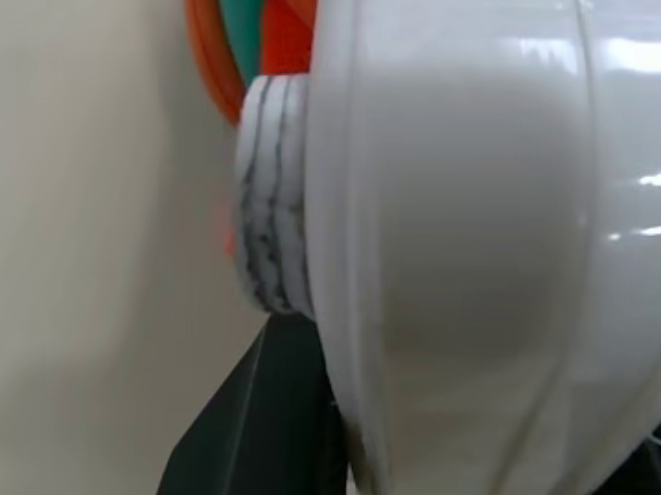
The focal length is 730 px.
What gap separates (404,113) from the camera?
5.5 centimetres

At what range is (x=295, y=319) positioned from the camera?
0.08m

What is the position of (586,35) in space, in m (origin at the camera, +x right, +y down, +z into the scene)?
(0.020, -0.017, 0.056)

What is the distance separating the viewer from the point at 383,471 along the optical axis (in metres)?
0.07

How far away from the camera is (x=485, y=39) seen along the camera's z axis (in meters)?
0.06

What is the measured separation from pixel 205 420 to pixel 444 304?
2.7 cm

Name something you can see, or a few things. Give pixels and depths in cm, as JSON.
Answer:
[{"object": "case", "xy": [520, 177], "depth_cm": 5.3}]

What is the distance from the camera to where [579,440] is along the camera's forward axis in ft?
0.19

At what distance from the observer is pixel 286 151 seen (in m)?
0.06

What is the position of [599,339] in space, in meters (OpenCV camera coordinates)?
(0.021, 0.007, 0.055)

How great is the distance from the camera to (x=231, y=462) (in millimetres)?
64

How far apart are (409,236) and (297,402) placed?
0.02 meters

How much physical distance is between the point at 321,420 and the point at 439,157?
27mm

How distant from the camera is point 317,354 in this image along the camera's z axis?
7.2cm

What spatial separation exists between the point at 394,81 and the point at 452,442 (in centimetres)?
3.1
